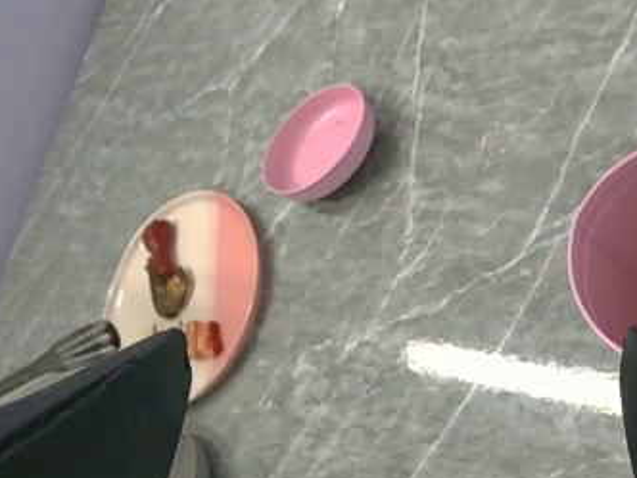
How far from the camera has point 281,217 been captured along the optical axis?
68.5 cm

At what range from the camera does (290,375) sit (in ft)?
2.021

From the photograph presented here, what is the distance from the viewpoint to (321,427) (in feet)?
1.897

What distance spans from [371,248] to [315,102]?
0.511ft

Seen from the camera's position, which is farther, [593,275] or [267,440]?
[267,440]

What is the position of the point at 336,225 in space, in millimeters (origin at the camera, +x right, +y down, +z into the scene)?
(17, -11, 637)

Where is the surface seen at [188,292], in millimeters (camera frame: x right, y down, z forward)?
(-117, 50, 719)

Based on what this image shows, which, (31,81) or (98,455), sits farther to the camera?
(31,81)

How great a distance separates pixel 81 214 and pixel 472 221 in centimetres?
52.5

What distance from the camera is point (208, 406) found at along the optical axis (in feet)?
2.188

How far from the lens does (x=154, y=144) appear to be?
0.860 metres

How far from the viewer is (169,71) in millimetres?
889

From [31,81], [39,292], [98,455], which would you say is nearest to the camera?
[98,455]

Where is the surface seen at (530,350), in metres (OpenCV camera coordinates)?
(0.140, 0.074, 0.484)

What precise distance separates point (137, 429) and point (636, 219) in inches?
11.36

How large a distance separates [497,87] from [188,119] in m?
0.375

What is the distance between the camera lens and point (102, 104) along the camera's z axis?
3.163 feet

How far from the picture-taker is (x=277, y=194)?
0.699 meters

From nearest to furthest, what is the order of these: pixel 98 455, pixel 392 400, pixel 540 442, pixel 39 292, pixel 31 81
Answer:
pixel 98 455 < pixel 540 442 < pixel 392 400 < pixel 39 292 < pixel 31 81

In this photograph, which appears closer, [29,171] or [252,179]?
[252,179]

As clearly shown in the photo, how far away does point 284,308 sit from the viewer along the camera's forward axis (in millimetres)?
645

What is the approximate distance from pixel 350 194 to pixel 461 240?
0.125 metres

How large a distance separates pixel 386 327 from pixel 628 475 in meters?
0.211
